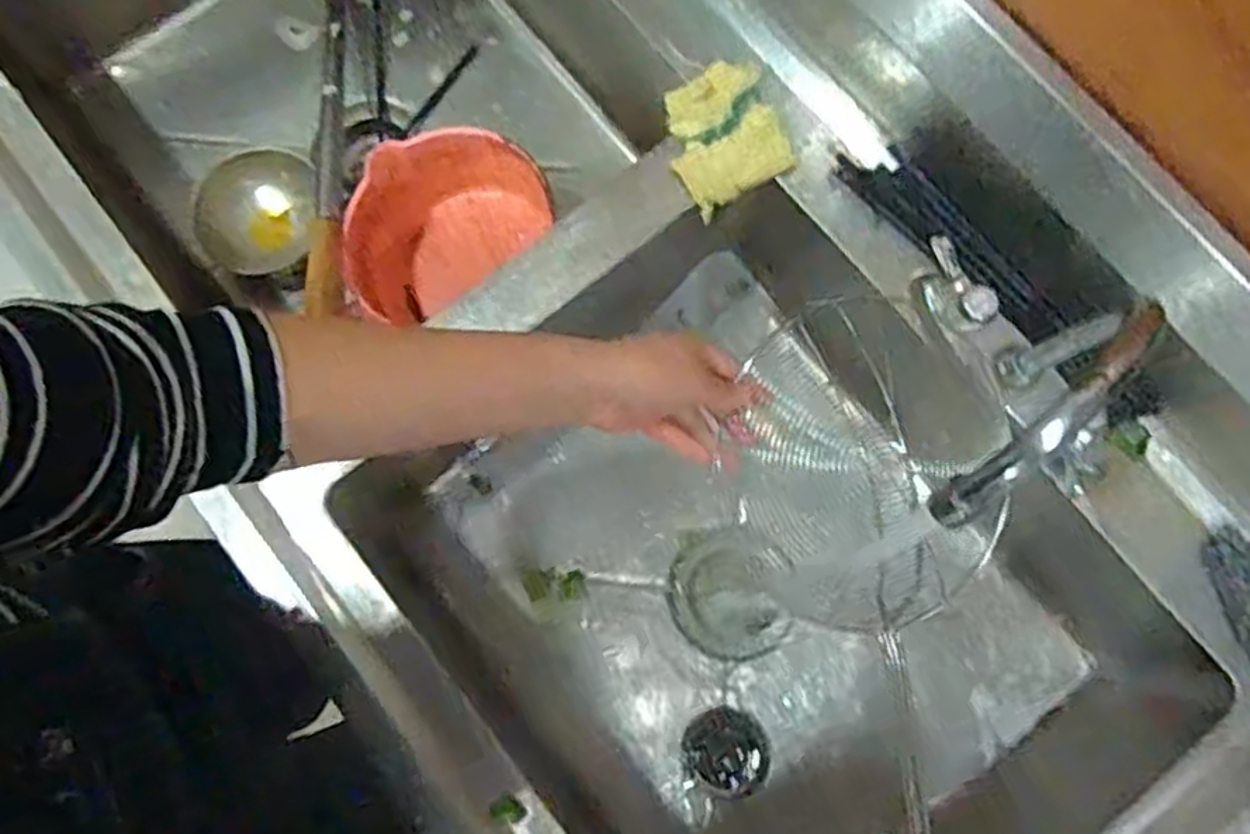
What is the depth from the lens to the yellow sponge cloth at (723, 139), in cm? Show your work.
Edges: (689, 78), (751, 191)
Actual span parallel to the image plane ~ 9.6 cm
Apparent span = sqrt((751 - 689)**2 + (191 - 78)**2) = 129 px
Focal length ~ 890 px
Depth = focal length * actual span / apparent span = 890 * 9.6 / 129 = 66.2 cm
